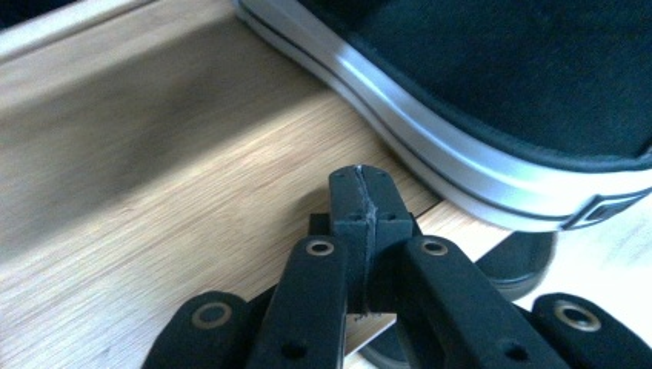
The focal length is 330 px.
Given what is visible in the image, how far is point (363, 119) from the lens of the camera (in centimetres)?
13.6

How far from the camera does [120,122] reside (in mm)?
142

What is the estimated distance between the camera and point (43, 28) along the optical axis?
0.563 ft

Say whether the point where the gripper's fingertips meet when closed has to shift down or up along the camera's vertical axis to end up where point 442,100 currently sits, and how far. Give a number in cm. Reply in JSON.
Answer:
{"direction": "up", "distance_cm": 3.4}

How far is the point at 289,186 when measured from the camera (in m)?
0.122

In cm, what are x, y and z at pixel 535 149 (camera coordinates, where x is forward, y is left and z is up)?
(9.5, -6.1, 1.0)

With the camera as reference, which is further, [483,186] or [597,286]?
[597,286]

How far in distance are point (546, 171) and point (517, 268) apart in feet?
0.499

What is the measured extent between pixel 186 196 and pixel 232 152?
0.024m

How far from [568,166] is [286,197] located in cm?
8.6

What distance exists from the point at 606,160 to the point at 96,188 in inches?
6.63

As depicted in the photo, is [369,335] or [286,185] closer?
[369,335]

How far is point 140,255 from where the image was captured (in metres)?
0.111

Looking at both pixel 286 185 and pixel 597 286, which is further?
pixel 597 286

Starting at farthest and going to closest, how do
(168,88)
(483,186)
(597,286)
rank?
(597,286)
(168,88)
(483,186)

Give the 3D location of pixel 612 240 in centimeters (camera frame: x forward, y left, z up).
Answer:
(28.4, -24.9, -4.9)

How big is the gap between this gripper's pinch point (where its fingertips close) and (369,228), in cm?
3.5

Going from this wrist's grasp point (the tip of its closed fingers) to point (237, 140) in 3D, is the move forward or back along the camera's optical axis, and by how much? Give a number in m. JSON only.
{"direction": "forward", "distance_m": 0.021}

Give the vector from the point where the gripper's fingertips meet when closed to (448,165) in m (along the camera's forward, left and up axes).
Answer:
(-0.001, -0.031, 0.013)

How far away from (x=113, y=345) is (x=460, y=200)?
0.119 metres

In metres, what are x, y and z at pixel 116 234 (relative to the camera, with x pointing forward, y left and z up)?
(0.116, 0.073, -0.018)

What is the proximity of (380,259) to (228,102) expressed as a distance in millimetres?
100

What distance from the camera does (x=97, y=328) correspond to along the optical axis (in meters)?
0.101

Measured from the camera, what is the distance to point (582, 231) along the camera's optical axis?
0.290 m

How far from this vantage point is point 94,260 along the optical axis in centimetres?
11.2

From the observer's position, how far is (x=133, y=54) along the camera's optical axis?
163mm

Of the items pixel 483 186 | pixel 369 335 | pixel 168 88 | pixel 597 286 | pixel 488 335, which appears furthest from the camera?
pixel 597 286
